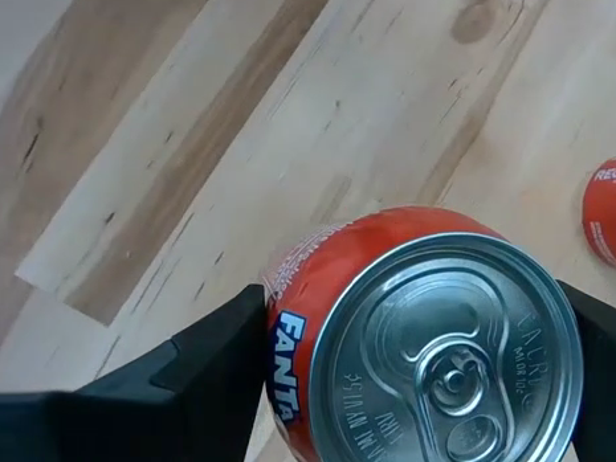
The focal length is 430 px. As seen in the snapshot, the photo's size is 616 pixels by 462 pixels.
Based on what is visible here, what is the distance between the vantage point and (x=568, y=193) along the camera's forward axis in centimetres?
21.8

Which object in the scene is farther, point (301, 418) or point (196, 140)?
point (196, 140)

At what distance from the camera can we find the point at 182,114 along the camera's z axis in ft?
0.660

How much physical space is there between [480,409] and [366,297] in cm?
3.2

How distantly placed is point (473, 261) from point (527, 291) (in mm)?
13

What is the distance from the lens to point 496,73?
0.215 m

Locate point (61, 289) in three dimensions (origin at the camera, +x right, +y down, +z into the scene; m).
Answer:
(-0.106, 0.025, 0.197)

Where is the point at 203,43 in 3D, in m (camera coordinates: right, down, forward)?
(-0.047, -0.086, 0.202)

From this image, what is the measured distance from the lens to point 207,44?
20.2 cm

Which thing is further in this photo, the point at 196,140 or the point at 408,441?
the point at 196,140

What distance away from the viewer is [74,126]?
0.197m

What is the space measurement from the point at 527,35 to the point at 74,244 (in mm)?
245

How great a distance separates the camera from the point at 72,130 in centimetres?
19.7

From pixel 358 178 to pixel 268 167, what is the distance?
1.71 inches

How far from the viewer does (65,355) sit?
0.647ft

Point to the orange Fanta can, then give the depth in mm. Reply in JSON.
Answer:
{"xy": [425, 342], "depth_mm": 79}

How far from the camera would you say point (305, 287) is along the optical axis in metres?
0.085
